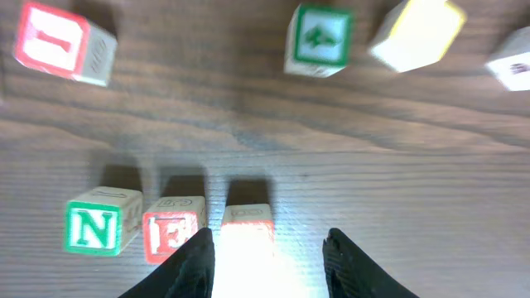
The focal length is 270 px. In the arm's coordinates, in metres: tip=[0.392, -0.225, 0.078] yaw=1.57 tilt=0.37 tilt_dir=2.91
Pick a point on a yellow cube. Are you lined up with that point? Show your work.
Yellow cube: pixel (424, 23)
Where the gripper would land: (254, 187)
Error right in the picture ≈ 0.091 m
Error up in the picture ≈ 0.097 m
Picture right, in the arm's axes = (cos(yaw), sin(yaw)) = (cos(1.57), sin(1.57)) = (0.001, 1.000)
Picture up, in the arm's axes = (-sin(yaw), cos(yaw)) = (-1.000, 0.001)
Move = error right × picture right + error up × picture up = 0.091 × (0.001, 1.000) + 0.097 × (-1.000, 0.001) = (-0.097, 0.091) m
Target = tip + move = (0.392, -0.225) + (-0.097, 0.091) = (0.295, -0.134) m
Distance to move = √((-0.097)² + 0.091²) = 0.133 m
Lined up (within 0.02 m)? 0.133 ≥ 0.02, so no
